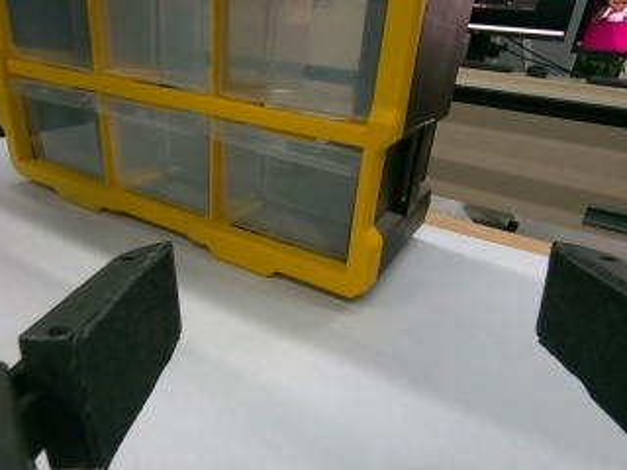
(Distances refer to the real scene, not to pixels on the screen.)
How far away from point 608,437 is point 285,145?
9.33 inches

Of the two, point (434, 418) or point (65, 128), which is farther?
point (65, 128)

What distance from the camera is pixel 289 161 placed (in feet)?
0.956

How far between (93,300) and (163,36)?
0.951 feet

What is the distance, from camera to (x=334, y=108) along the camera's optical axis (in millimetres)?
261

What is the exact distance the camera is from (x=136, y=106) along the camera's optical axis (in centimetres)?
33.0

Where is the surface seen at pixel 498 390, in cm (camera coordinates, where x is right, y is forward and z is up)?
(10.1, 22.9, -8.5)

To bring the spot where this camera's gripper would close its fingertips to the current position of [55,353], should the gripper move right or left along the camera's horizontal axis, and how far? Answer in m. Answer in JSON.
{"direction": "left", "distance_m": 0.049}

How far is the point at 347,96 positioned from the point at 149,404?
19.7 cm

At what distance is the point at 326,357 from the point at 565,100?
0.963 meters

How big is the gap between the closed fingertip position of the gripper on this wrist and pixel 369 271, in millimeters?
166

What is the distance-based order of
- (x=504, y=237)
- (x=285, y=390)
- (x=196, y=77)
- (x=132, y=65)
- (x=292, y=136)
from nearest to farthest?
(x=285, y=390) → (x=292, y=136) → (x=196, y=77) → (x=132, y=65) → (x=504, y=237)

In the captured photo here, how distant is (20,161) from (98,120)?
132 millimetres

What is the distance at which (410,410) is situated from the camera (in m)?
0.212

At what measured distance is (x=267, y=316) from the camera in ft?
0.898

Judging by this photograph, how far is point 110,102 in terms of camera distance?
13.44 inches

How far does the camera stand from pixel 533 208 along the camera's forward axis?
1307mm

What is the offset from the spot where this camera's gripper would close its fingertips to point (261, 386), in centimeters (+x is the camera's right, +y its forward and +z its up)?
(-3.7, 10.6, -7.1)

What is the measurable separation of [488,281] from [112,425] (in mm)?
320

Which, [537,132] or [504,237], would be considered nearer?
[504,237]

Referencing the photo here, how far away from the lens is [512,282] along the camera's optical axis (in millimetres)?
341

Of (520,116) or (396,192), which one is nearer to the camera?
(396,192)

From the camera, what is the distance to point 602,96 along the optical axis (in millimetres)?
1005

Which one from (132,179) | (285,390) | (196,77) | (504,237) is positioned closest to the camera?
(285,390)

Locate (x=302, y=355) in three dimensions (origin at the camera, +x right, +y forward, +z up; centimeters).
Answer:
(-0.6, 24.2, -6.9)

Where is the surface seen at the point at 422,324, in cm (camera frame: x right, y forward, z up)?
(7.2, 27.9, -5.9)

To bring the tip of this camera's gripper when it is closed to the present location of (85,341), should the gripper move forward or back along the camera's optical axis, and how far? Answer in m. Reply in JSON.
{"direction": "back", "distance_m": 0.046}
